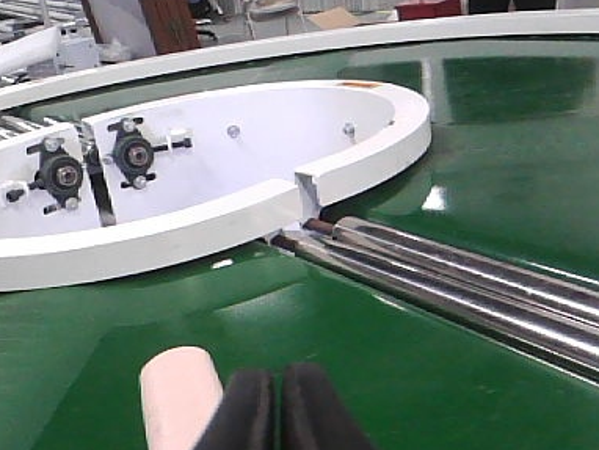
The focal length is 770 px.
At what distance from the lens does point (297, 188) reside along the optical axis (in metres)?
0.686

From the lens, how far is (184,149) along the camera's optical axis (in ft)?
3.916

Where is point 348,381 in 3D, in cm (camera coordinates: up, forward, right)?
(-9.1, 45.1, 2.9)

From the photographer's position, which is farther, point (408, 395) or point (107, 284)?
point (107, 284)

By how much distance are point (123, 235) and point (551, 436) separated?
0.379 m

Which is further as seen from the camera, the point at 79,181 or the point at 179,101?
the point at 179,101

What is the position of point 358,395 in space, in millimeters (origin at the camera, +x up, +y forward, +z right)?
(-96, 436, 33)

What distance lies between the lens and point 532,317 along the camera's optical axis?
492 mm

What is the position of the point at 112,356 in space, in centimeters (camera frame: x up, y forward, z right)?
(-9.0, 52.3, -12.7)

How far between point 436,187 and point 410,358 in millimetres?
321

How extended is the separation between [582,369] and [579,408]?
3.9 centimetres

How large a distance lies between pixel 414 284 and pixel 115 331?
0.718ft

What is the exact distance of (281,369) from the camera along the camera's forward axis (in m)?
0.476

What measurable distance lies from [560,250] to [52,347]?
0.376 meters

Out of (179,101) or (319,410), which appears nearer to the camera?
(319,410)

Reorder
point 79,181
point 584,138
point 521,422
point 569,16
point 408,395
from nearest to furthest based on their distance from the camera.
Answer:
point 521,422 < point 408,395 < point 584,138 < point 79,181 < point 569,16

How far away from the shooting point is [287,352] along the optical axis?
496 millimetres

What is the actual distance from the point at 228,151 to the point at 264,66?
0.574 meters

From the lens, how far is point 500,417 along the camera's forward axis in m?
0.399

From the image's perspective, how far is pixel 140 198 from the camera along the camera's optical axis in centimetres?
119.4

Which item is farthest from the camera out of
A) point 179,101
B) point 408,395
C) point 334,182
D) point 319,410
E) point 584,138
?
point 179,101

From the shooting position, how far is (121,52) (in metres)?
2.340

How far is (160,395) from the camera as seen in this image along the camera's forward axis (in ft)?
1.186
